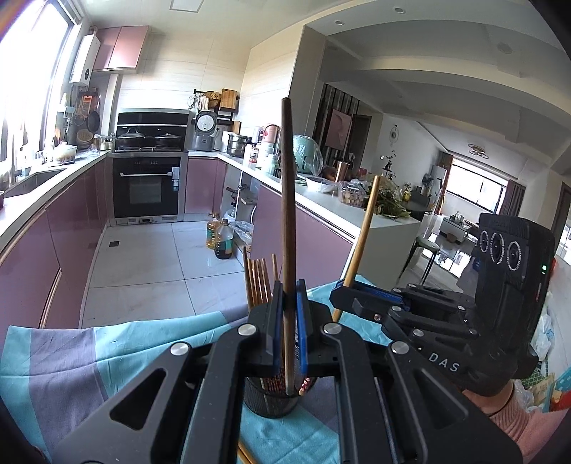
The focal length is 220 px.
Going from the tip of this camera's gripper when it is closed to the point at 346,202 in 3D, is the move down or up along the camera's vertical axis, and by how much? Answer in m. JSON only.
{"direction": "up", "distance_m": 0.177}

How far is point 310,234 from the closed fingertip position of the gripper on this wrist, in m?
0.91

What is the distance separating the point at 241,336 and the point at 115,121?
9.395 ft

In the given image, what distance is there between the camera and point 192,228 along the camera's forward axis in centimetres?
221.5

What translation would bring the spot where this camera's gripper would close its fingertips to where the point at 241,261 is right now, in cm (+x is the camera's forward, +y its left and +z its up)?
(172.6, 39.9, -22.2)

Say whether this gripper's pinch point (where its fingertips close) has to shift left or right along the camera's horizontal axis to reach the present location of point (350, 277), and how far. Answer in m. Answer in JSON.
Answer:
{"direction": "right", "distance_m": 0.047}

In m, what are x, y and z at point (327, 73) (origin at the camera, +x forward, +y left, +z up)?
(2.700, -0.615, 2.412)

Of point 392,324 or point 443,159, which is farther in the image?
point 443,159

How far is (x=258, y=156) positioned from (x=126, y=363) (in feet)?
5.99

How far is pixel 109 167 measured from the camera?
1554 millimetres

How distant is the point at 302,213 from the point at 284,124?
3.198ft

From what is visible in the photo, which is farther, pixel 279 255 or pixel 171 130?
pixel 171 130

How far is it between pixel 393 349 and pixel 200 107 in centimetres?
284.7

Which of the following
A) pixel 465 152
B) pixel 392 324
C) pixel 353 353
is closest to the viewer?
pixel 353 353

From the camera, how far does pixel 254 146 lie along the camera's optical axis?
192.0 centimetres

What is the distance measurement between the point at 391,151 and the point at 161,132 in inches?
181.86

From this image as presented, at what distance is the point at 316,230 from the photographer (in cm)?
99.8

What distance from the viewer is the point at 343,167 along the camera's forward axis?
1411 millimetres

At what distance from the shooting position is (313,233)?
1010 millimetres

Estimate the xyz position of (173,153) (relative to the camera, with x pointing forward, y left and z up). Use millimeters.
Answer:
(1917, 1152, 787)

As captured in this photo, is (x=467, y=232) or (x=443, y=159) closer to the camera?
(x=467, y=232)

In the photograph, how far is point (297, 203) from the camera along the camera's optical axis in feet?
3.62

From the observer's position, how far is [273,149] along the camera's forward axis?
1788 millimetres

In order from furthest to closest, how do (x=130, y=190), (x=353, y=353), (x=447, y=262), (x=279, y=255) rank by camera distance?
(x=447, y=262) → (x=130, y=190) → (x=279, y=255) → (x=353, y=353)

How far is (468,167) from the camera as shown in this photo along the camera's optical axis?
14.882ft

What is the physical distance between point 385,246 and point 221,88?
2664 mm

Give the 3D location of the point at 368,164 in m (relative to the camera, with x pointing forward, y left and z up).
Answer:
(4.333, -1.725, 1.424)
